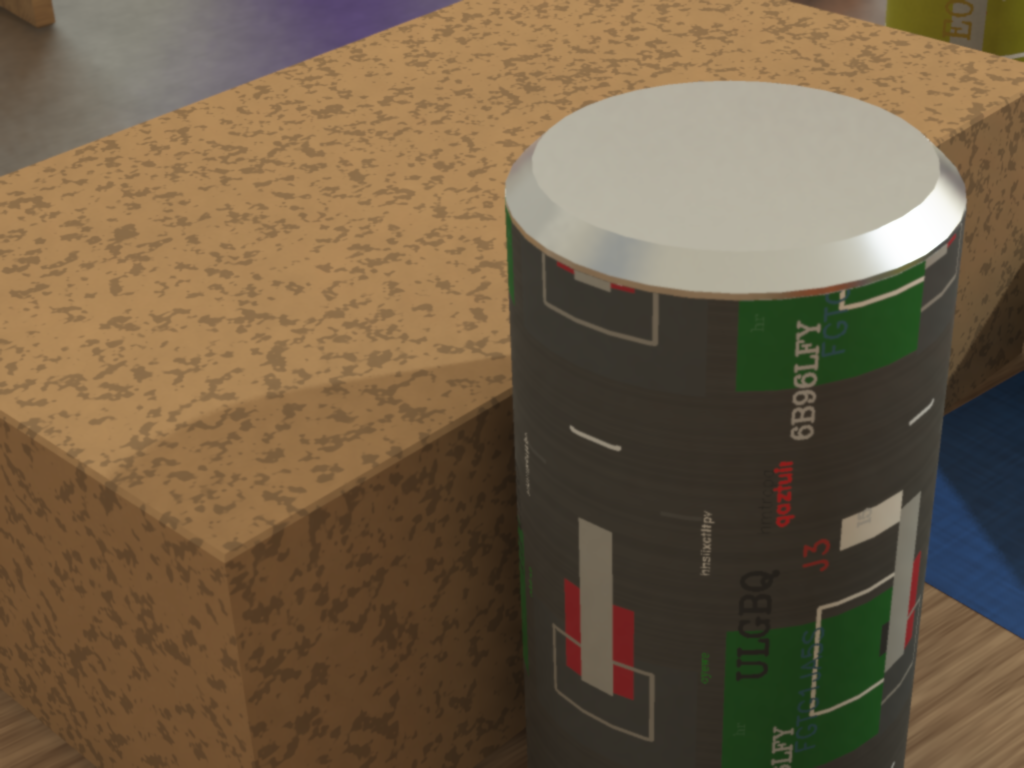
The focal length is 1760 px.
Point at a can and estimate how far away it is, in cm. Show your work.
Pixel: (727, 424)
Endpoints: (514, 424), (941, 424)
Apparent size = 941 − 514 = 427 px
Actual size ≈ 6.3 cm
Distance from the camera = focal length × actual size ÷ apparent size = 1760 × 6.3 ÷ 427 = 26.0 cm
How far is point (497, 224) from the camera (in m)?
0.342
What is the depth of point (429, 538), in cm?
28.7
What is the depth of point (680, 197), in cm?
24.2
